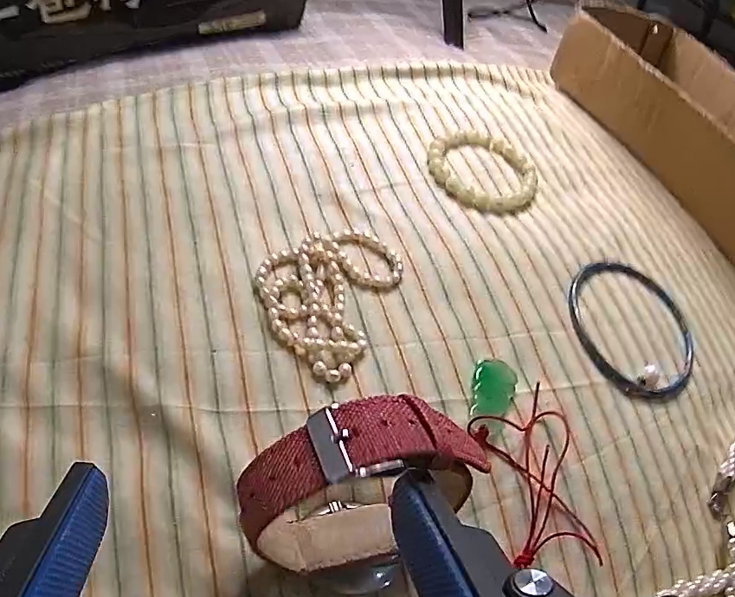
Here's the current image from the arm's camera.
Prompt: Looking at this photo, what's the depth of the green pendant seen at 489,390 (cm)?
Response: 18.6

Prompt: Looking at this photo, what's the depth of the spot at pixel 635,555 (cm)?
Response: 16.0

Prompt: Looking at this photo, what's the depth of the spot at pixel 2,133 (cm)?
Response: 21.1

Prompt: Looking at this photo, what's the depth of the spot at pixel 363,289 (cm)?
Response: 20.4

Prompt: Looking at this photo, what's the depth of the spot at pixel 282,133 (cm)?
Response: 25.1

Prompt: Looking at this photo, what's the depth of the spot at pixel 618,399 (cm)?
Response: 19.7

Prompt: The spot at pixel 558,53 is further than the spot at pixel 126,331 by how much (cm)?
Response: 17.4

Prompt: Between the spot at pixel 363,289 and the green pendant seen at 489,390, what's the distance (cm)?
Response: 6.1

